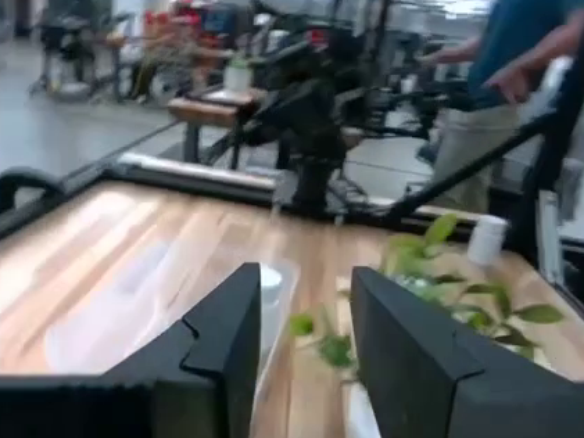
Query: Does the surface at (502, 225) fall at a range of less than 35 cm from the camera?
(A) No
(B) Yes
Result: (A) No
